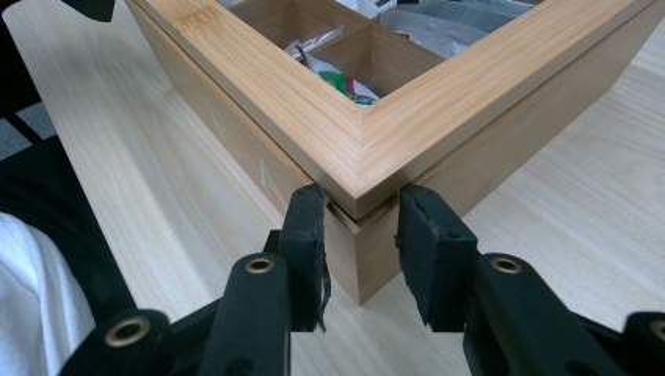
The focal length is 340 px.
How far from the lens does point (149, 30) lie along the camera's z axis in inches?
8.05

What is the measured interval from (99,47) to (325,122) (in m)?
0.329

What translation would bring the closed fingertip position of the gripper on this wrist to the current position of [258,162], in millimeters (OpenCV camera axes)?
(-44, -19, 49)

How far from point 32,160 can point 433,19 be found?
0.367m

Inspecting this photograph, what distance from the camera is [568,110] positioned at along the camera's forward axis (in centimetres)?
18.7

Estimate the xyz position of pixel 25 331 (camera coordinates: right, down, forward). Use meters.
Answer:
(-0.172, 0.081, 0.191)

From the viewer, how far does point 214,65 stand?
0.367 feet

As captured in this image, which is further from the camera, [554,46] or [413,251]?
[554,46]

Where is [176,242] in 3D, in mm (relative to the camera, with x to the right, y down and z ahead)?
(-87, 31, 190)

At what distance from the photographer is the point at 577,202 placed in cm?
18.3

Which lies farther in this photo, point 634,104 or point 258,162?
point 634,104

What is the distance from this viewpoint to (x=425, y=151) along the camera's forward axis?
0.088 metres

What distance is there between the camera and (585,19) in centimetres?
12.7

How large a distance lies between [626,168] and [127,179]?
0.991 ft

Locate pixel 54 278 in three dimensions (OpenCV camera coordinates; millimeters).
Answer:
(-178, 58, 217)

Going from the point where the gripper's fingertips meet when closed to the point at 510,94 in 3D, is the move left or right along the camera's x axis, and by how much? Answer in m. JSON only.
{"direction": "right", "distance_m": 0.049}

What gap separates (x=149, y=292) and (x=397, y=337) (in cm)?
12.6

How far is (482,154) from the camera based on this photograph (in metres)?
0.122

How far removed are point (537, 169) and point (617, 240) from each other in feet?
0.170

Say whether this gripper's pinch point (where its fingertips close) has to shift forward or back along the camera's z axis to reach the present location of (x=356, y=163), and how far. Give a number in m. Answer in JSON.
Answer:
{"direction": "back", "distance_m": 0.026}

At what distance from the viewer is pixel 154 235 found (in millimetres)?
194

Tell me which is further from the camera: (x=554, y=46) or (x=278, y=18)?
(x=278, y=18)

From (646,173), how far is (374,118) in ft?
0.610

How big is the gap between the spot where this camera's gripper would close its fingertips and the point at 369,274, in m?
0.031

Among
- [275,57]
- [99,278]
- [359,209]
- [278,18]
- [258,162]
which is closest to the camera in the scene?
[359,209]

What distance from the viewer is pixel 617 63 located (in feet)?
0.635

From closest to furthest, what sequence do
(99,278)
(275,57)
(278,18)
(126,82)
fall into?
1. (275,57)
2. (278,18)
3. (99,278)
4. (126,82)
